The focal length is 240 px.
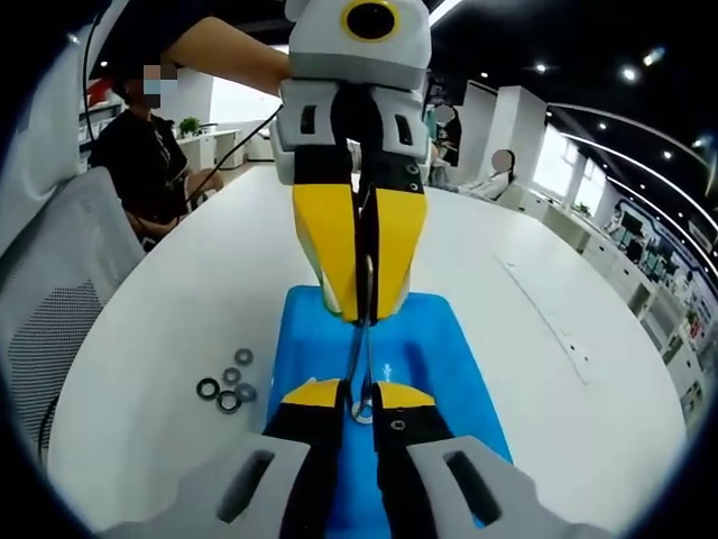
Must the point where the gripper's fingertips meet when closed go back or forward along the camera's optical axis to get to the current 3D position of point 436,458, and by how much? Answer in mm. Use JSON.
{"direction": "back", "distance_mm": 78}

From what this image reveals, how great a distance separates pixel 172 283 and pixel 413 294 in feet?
0.837

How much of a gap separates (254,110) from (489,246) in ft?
15.221

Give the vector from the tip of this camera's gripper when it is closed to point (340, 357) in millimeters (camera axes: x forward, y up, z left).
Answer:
(54, -4, 20)

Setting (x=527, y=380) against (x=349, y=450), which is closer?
(x=349, y=450)

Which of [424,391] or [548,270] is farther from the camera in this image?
[548,270]

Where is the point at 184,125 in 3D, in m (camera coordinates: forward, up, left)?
(2.233, 2.214, 2.609)

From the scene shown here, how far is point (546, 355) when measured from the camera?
0.207 metres

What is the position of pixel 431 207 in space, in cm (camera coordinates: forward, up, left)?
(56.2, 17.0, -17.7)

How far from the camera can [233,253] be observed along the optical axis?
10.72 inches

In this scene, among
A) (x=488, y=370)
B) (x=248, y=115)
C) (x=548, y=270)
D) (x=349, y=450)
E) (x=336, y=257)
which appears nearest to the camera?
(x=336, y=257)

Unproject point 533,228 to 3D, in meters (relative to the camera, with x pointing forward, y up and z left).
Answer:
(0.672, 0.166, -0.614)

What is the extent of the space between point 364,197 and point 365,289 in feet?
0.131

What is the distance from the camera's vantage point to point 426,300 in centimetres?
18.0

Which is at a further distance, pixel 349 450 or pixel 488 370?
pixel 488 370

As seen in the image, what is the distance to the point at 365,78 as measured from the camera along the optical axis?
0.321 ft

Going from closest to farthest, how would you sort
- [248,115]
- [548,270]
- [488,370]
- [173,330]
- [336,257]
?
[336,257], [173,330], [488,370], [548,270], [248,115]

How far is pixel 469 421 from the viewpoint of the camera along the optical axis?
0.378 ft

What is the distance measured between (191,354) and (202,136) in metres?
3.512

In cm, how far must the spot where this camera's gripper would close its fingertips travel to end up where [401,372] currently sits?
6.0

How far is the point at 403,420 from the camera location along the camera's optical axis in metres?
0.072

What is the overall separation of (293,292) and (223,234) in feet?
0.740

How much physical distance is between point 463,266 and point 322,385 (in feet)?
0.995

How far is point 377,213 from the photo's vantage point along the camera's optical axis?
8.1 cm

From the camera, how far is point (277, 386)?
0.363ft

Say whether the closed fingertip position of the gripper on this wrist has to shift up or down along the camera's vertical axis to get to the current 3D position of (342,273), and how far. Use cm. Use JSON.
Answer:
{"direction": "up", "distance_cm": 6.2}

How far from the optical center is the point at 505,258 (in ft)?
1.302
